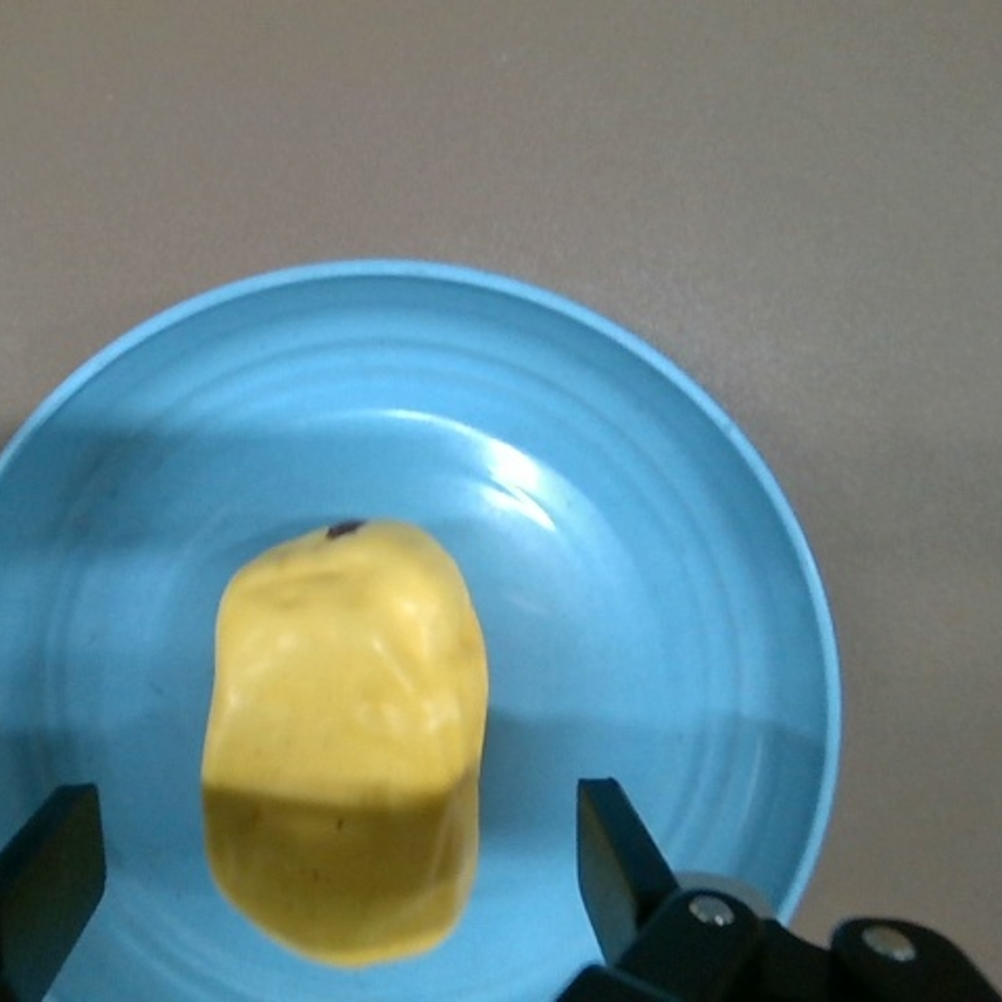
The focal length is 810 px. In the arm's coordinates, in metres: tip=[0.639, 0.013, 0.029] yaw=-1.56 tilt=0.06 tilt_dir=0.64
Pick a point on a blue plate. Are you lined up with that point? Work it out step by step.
Blue plate: at (456, 401)
Going straight down, the gripper lands at: (339, 798)
Error right in the picture ≈ 0.025 m
Error up in the picture ≈ 0.082 m
Picture right, in the arm's axes = (cos(yaw), sin(yaw)) = (cos(-1.56), sin(-1.56)) = (0.011, -1.000)
Picture up, in the arm's axes = (-sin(yaw), cos(yaw)) = (1.000, 0.011)
Move = error right × picture right + error up × picture up = 0.025 × (0.011, -1.000) + 0.082 × (1.000, 0.011) = (0.082, -0.024) m
Goal = tip + move = (0.639, 0.013) + (0.082, -0.024) = (0.721, -0.011) m
Distance to move = √(0.082² + (-0.024)²) = 0.085 m
Lined up (within 0.02 m)? 0.085 ≥ 0.02, so no
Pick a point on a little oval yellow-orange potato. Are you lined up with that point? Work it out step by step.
Little oval yellow-orange potato: at (349, 689)
Going straight down, the gripper lands at: (339, 798)
Error right in the picture ≈ 0.003 m
Error up in the picture ≈ 0.028 m
Picture right, in the arm's axes = (cos(yaw), sin(yaw)) = (cos(-1.56), sin(-1.56)) = (0.011, -1.000)
Picture up, in the arm's axes = (-sin(yaw), cos(yaw)) = (1.000, 0.011)
Move = error right × picture right + error up × picture up = 0.003 × (0.011, -1.000) + 0.028 × (1.000, 0.011) = (0.028, -0.003) m
Goal = tip + move = (0.639, 0.013) + (0.028, -0.003) = (0.667, 0.010) m
Distance to move = √(0.028² + (-0.003)²) = 0.028 m
Lined up (within 0.02 m)? 0.028 ≥ 0.02, so no
